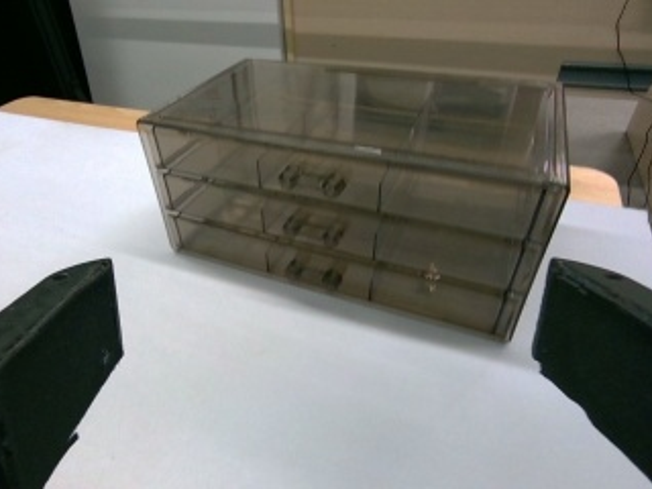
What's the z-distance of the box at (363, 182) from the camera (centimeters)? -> The box at (363, 182) sits about 22.6 centimeters away.
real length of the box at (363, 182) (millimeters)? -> I'd guess 230 millimeters.
